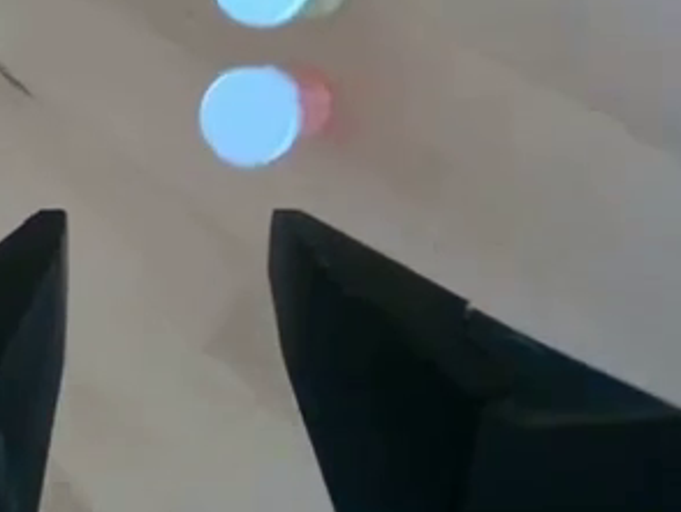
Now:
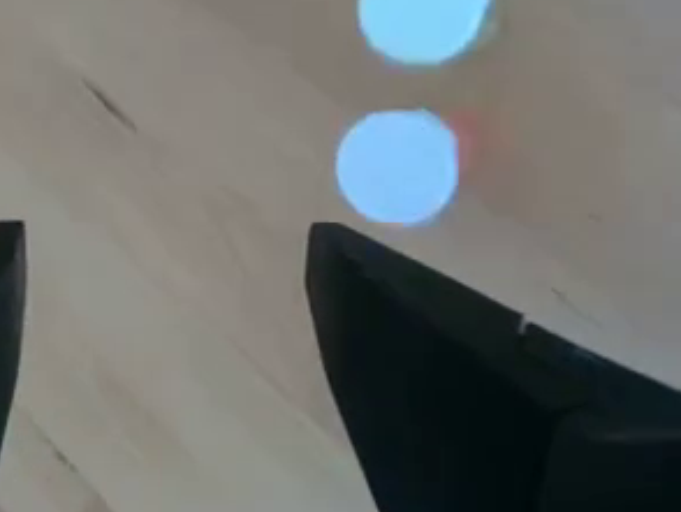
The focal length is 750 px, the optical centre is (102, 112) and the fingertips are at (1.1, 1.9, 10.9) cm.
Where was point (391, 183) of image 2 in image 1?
[246, 129]
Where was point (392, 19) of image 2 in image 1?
out of view
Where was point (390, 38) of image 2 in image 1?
[237, 4]
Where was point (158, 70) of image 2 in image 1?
[56, 47]
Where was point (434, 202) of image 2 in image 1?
[281, 144]
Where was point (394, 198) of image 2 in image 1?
[249, 142]
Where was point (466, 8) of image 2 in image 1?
out of view
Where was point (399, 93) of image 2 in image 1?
[252, 53]
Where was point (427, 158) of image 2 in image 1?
[274, 106]
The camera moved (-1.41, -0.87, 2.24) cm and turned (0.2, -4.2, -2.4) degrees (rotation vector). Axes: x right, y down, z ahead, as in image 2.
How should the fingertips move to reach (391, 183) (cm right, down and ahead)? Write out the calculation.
In image 1: (246, 129)
Lens distortion: small
Corrected for the turn = (246, 129) rotated by (-0.2, 4.2, 2.4) degrees = (303, 139)
Disparity in x = 303 - 391 = -88 px
Pixels from centre = 303 - 102 = 201 px
Depth = (focal length * move right - pixels from centre * move ahead) / disparity = (750 * (-1.41) - 201 * 2.24) / (-88) = (-1057.5 - 450.24) / (-88) = -1507.74 / (-88) = 17.1 cm
Right of the camera = (x - centre x) * depth / focal length = (391 - 102) * 17.1 / 750 = 6.6 cm
Down from the camera = (y - centre y) * depth / focal length = (183 - 112) * 17.1 / 750 = 1.6 cm
From the fingertips = (right, down, depth) - fingertips = (6.6, 1.6, 17.1) - (1.1, 1.9, 10.9) = (5.5, -0.3, 6.2) cm
Is that point where the fingertips would close? no
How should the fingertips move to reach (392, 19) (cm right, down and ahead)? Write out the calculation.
In image 1: out of view, so can't triangulate
Depth by eye: about 16.2 cm
Right of the camera = (x - centre x) * depth / focal length = (392 - 102) * 16.2 / 750 = 6.3 cm
Down from the camera = (y - centre y) * depth / focal length = (19 - 112) * 16.2 / 750 = -2.0 cm
From the fingertips = (right, down, depth) - fingertips = (6.3, -2.0, 16.2) - (1.1, 1.9, 10.9) = (5.2, -3.9, 5.3) cm
Is that point where the fingertips would close? no
